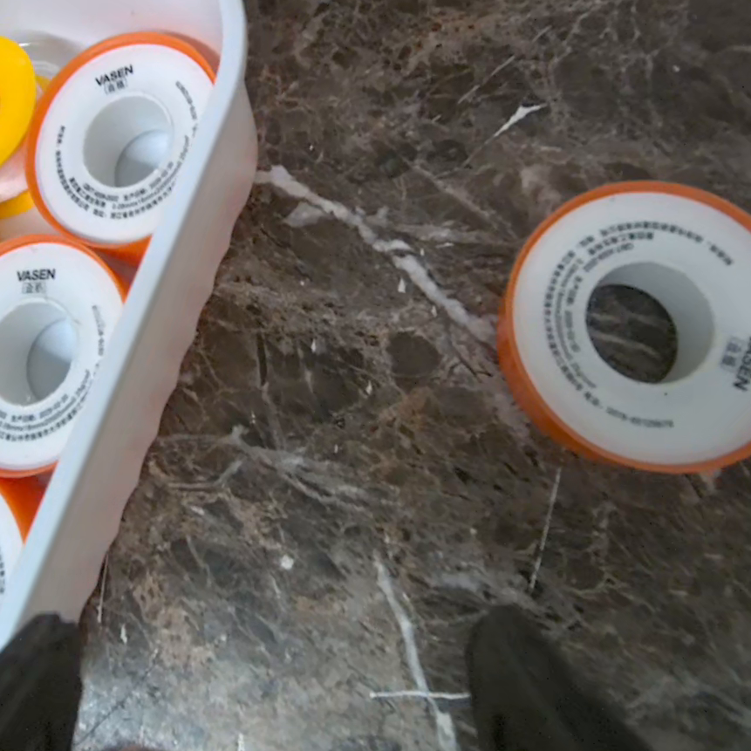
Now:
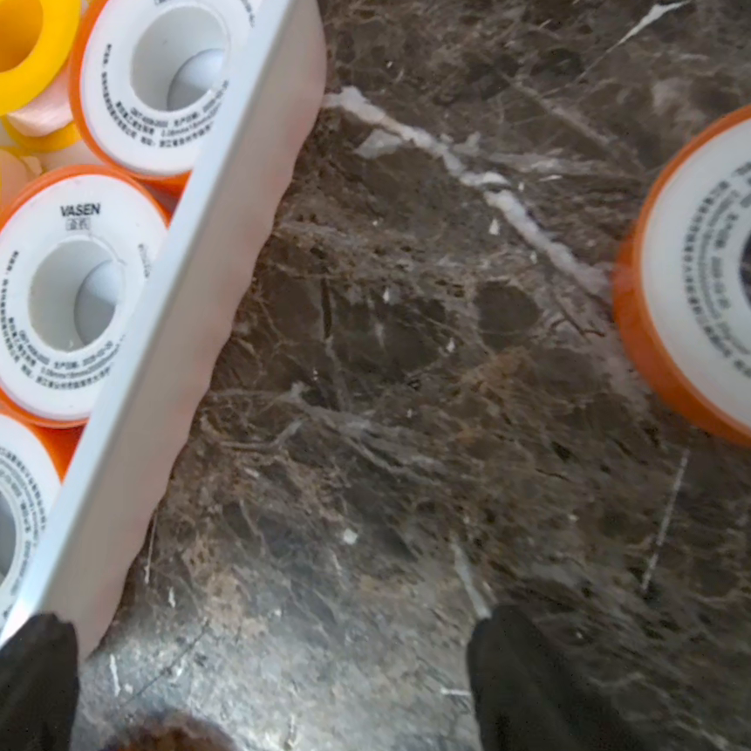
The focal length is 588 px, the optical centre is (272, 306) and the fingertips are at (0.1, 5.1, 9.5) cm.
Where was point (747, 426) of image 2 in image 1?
[597, 446]
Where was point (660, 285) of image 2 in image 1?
[528, 333]
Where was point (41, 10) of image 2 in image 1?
out of view
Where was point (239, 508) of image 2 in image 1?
[186, 543]
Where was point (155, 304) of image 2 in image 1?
[119, 358]
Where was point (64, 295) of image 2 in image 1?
[18, 354]
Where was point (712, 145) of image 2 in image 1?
[561, 222]
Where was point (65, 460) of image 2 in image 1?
[30, 505]
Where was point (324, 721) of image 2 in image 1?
[267, 736]
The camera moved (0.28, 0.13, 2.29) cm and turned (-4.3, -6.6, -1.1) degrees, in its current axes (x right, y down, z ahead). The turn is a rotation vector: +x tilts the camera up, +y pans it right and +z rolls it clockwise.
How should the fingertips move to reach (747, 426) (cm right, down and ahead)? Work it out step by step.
Same point in image 1: (597, 446)
Lens distortion: small
With the camera's turn undone = (597, 446) rotated by (4.3, 6.6, 1.1) degrees = (683, 416)
Parallax in x = 683 - 747 = -64 px
Pixels from centre = 683 - 272 = 411 px
Depth = (focal length · move right - pixels from centre · move ahead) / parallax = (588 · 0.28 - 411 · 2.29) / (-64) = (164.64 - 941.19) / (-64) = -776.55 / (-64) = 12.1 cm
Right of the camera ≈ 9.8 cm
Down from the camera ≈ 2.3 cm
Offset = (right, down, depth) - fingertips = (9.8, 2.3, 12.1) - (0.1, 5.1, 9.5) = (9.7, -2.8, 2.6) cm
Is that point where the fingertips would close? no
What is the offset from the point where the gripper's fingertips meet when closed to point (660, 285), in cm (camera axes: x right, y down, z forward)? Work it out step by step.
Same point in image 1: (528, 333)
Lens distortion: small
With the camera's turn undone = (528, 333) rotated by (4.3, 6.6, 1.1) degrees = (613, 295)
Parallax in x = 613 - 660 = -47 px
Pixels from centre = 613 - 272 = 341 px
Depth = (focal length · move right - pixels from centre · move ahead) / parallax = (588 · 0.28 - 341 · 2.29) / (-47) = (164.64 - 780.89) / (-47) = -616.25 / (-47) = 13.1 cm
Right of the camera = (x - centre x) · depth / focal length = (660 - 272) · 13.1 / 588 = 8.6 cm
Down from the camera = (y - centre y) · depth / focal length = (285 - 306) · 13.1 / 588 = -0.5 cm
Offset = (right, down, depth) - fingertips = (8.6, -0.5, 13.1) - (0.1, 5.1, 9.5) = (8.5, -5.6, 3.6) cm
Is that point where the fingertips would close? no
